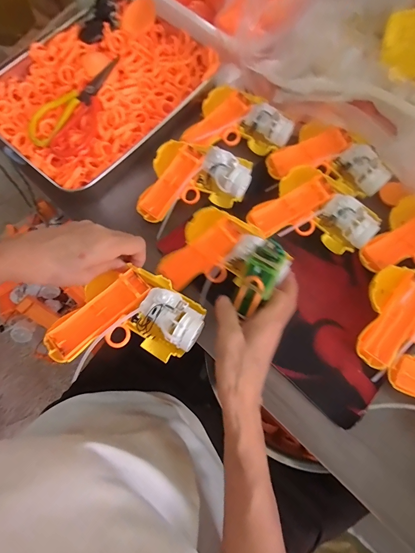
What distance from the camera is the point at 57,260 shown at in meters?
0.28

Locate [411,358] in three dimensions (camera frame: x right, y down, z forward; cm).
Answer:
(23.2, 9.4, 35.1)

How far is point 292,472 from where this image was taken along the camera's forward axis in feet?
1.60

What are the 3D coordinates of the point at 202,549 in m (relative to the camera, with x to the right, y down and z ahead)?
(-0.005, 0.294, 0.331)

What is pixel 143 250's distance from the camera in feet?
1.07

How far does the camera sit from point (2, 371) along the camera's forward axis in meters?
1.08

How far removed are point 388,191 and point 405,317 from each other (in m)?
0.17

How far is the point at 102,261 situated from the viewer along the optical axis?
303mm

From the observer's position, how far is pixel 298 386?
14.40 inches

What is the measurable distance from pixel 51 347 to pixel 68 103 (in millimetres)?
338

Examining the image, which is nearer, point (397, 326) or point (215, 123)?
point (397, 326)

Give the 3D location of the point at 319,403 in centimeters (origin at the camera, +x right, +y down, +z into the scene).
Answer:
(13.0, 14.8, 35.8)

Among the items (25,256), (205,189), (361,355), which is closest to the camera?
(25,256)

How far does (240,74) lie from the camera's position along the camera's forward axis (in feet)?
1.50

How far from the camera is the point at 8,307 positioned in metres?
0.60

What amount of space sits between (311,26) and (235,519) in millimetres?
578

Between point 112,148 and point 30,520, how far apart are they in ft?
1.29

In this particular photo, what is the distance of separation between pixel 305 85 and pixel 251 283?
11.61 inches

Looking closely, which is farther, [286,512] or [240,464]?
[286,512]

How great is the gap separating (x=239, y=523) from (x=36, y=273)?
0.952ft

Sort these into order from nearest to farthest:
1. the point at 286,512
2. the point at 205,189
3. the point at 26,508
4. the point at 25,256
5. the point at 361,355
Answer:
the point at 26,508 < the point at 25,256 < the point at 361,355 < the point at 205,189 < the point at 286,512

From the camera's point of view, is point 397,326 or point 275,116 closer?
point 397,326

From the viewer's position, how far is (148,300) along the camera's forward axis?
320mm
